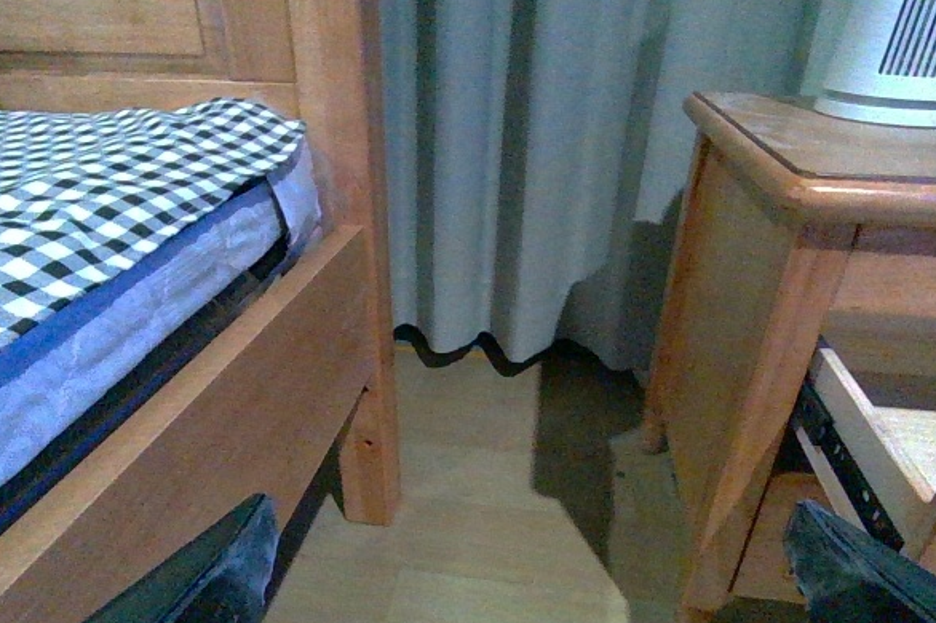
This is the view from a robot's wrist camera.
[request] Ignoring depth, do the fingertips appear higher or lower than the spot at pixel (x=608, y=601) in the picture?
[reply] Higher.
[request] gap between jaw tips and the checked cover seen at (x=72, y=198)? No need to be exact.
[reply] About 32 cm.
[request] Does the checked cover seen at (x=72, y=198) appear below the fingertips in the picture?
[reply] No.
